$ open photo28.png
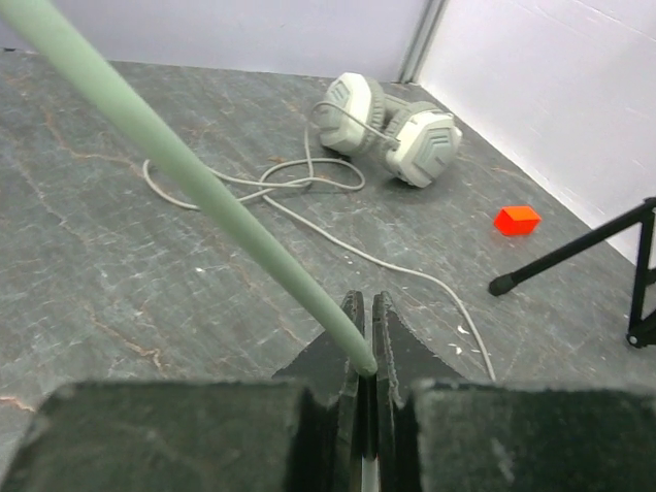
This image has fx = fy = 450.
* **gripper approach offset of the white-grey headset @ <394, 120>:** 0.334 meters.
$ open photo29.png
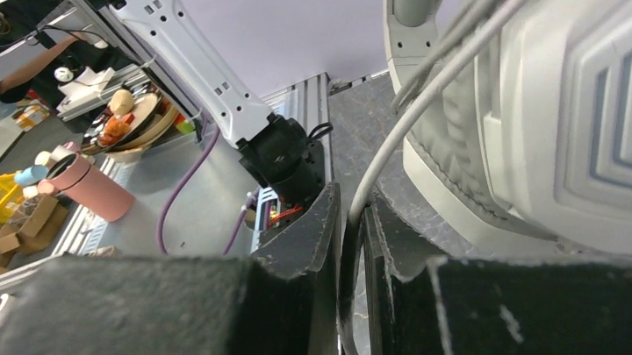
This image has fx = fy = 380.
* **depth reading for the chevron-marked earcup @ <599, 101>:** 0.096 meters.
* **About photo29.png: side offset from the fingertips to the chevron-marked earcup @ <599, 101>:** Right 0.064 meters.
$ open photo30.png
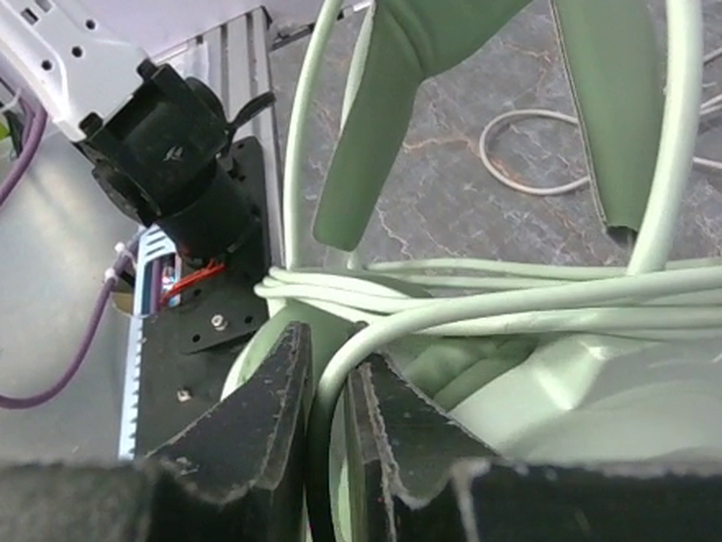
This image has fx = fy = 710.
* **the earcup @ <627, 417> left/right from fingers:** Right 0.059 meters.
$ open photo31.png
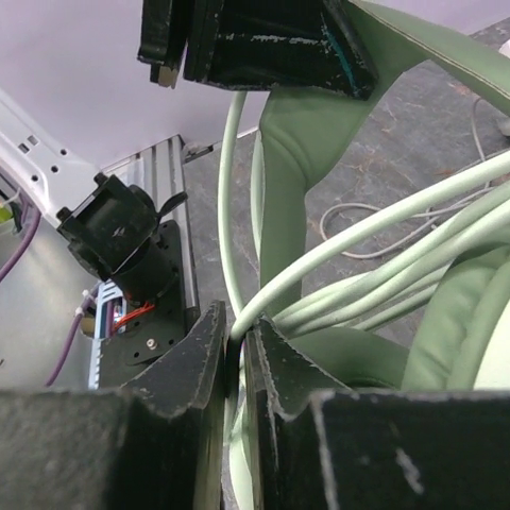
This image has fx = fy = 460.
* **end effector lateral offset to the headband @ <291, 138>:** Right 0.026 meters.
